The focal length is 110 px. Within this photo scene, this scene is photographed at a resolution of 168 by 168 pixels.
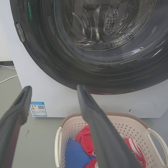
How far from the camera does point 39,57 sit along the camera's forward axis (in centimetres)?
30.3

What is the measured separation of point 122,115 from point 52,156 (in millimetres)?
318

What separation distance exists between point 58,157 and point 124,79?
29.2cm

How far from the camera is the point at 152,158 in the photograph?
383mm

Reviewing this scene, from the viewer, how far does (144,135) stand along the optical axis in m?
0.424

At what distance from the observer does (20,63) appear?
0.342 metres

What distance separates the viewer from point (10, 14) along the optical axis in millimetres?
250

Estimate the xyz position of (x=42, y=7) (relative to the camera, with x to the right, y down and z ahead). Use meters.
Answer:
(-0.094, -0.179, 0.245)

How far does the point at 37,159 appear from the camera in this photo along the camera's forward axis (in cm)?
43.2

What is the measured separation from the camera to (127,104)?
51.8 cm

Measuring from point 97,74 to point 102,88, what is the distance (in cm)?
5.1

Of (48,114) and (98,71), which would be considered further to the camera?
(48,114)

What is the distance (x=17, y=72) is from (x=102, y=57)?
0.297 m

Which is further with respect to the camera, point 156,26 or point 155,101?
point 155,101

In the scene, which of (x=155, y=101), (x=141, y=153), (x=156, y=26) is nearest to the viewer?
(x=156, y=26)

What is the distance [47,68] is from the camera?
32.7 cm

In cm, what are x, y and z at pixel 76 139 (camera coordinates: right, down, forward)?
(-3.1, 22.1, 46.1)

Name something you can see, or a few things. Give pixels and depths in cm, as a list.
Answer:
- washing machine door (55, 63): 32.2 cm
